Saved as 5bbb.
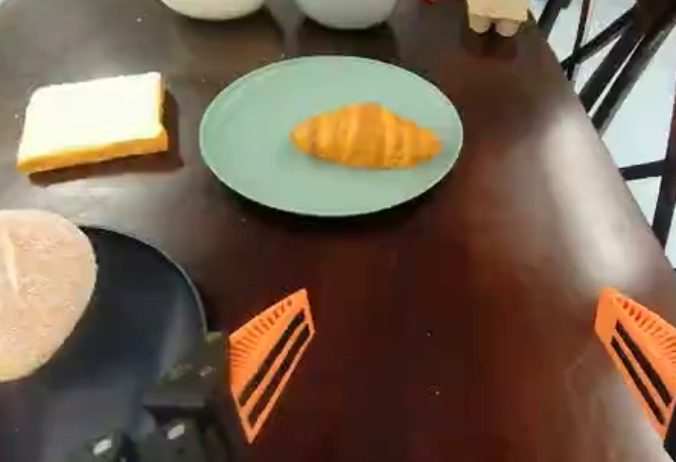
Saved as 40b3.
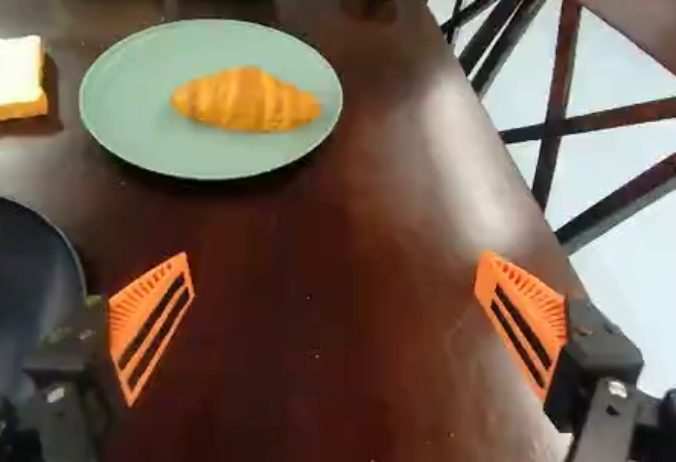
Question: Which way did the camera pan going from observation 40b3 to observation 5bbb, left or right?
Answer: left

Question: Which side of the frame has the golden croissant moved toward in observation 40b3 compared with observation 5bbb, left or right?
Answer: left

